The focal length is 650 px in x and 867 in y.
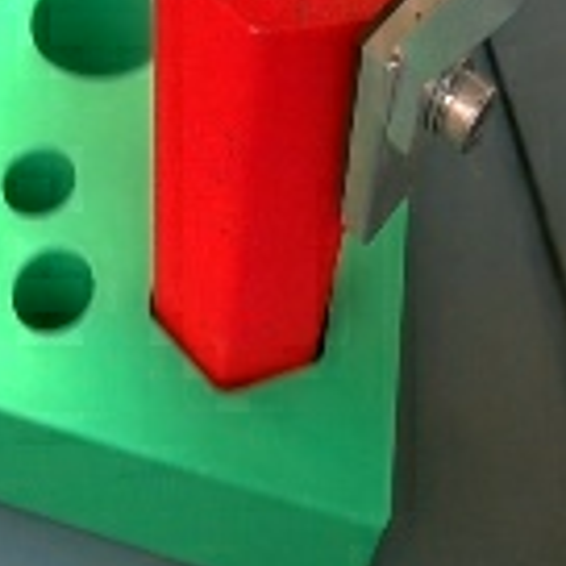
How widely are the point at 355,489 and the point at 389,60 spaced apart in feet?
0.253

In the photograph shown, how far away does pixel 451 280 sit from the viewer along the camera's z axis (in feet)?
0.821

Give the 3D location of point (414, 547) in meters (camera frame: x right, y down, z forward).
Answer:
(0.039, 0.059, 0.200)

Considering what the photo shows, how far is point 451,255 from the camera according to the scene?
25.6 centimetres

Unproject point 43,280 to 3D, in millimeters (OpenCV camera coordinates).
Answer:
(-68, 0, 180)

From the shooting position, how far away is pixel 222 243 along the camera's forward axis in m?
0.141

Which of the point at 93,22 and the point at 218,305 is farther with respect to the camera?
the point at 93,22

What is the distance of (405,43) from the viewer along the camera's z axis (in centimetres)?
11.0

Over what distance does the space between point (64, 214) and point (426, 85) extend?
0.113 meters

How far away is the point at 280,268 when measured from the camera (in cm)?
14.7

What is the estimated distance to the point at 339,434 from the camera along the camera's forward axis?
16.0 cm

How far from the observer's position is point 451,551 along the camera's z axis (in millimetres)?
200

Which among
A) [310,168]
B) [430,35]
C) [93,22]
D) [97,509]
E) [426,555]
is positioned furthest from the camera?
[93,22]

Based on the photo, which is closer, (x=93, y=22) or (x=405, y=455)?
(x=405, y=455)

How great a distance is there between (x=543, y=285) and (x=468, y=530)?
8.6 cm

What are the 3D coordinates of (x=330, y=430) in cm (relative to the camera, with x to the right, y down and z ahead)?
(1.1, 2.7, 16.0)

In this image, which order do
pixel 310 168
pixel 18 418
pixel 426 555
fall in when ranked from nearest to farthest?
pixel 310 168, pixel 18 418, pixel 426 555

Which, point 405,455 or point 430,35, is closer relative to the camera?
point 430,35

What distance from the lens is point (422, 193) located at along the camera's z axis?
0.270 metres

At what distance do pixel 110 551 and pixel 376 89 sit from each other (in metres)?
0.130

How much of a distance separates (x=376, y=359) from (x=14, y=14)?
0.156m

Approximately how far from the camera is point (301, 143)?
128mm

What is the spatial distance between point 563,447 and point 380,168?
0.133m
